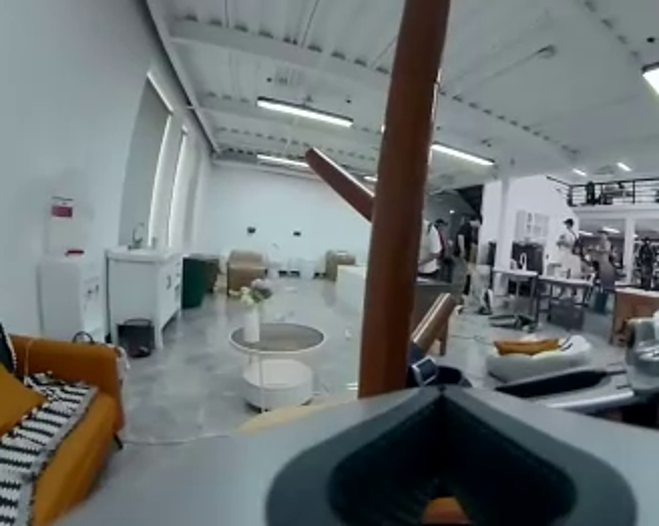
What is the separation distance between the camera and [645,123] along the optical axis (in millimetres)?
1991

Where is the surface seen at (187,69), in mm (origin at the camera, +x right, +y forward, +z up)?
(-1651, 3011, 2007)

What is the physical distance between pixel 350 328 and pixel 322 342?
1625 millimetres

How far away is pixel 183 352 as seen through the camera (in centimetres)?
257.7

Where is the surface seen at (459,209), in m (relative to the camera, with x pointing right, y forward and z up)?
(2.030, 4.473, 0.861)

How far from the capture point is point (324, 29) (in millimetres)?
2257

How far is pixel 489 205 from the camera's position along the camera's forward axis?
4035 millimetres

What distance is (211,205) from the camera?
5.154 metres

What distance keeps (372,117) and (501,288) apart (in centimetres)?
310.1

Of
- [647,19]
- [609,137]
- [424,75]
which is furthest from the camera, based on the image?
[609,137]

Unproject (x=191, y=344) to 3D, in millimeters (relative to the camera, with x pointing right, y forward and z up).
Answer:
(-1246, 2768, -714)

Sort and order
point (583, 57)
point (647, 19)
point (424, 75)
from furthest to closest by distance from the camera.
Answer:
point (583, 57) → point (647, 19) → point (424, 75)

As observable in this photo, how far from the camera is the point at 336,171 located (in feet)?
0.750

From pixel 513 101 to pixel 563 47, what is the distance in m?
1.092

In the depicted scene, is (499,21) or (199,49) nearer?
(499,21)

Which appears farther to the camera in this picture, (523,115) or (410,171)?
(523,115)

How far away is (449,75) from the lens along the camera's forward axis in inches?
99.60

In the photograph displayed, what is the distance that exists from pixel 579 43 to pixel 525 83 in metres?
0.797

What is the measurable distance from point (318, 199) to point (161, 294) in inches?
131.56

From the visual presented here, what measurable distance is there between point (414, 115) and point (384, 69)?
318.9 centimetres

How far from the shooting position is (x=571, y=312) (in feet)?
9.868

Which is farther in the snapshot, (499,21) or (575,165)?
(575,165)

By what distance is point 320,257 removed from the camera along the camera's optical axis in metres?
5.577
